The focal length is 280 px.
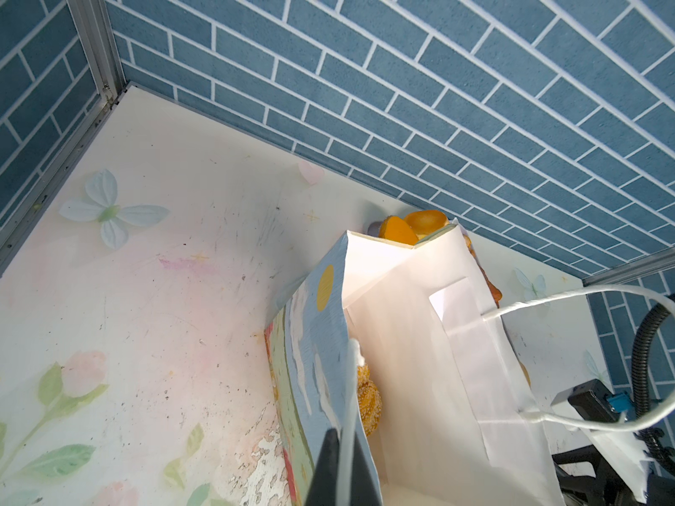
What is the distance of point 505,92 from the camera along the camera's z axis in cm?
44.7

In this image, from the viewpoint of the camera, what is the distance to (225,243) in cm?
43.4

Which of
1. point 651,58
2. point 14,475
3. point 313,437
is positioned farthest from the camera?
point 651,58

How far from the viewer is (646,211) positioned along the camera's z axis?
59.6 cm

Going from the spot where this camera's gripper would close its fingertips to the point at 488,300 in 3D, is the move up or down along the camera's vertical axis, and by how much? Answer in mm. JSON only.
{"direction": "up", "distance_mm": 22}

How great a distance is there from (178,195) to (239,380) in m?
0.272

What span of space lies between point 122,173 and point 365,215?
0.395 m

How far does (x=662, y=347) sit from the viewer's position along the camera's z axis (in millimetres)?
652

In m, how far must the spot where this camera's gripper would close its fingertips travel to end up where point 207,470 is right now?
0.314

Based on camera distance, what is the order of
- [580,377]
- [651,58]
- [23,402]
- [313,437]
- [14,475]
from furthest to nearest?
[580,377], [651,58], [23,402], [14,475], [313,437]

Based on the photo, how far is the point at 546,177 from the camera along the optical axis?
1.842 feet

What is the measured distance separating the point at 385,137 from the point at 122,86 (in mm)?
464

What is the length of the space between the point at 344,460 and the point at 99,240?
0.434 m

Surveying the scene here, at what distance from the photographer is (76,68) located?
0.452 metres

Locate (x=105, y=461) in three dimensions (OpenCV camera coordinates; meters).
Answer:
(-0.239, 0.201, 0.280)

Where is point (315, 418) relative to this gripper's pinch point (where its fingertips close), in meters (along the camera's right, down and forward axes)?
(-0.016, 0.058, 0.115)

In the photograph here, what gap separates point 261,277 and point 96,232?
213 mm

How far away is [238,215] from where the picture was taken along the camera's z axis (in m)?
0.463

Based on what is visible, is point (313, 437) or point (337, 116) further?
point (337, 116)

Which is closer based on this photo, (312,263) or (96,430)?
(96,430)

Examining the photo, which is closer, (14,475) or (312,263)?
(14,475)

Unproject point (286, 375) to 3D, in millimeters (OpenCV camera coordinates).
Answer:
(-53, 121, 291)

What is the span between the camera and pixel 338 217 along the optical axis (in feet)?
1.777

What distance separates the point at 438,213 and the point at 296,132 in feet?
1.010

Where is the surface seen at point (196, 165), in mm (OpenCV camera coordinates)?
(-229, -130, 474)

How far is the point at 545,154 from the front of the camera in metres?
0.523

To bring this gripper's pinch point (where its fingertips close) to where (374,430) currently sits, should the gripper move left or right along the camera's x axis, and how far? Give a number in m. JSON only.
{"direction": "right", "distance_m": 0.044}
